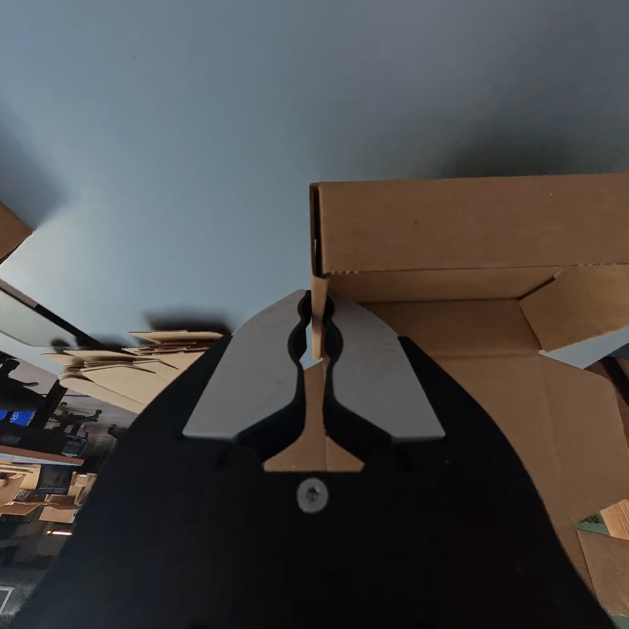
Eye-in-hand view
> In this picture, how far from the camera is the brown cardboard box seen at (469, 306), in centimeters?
Its depth is about 18.4 cm.
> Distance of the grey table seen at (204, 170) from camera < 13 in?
yes
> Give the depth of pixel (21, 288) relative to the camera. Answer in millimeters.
Approximately 249 mm.
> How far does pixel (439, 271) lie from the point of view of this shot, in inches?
I'd estimate 6.0 in.
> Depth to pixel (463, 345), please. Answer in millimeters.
The depth is 172 mm.
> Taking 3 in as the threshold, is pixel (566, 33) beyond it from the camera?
yes
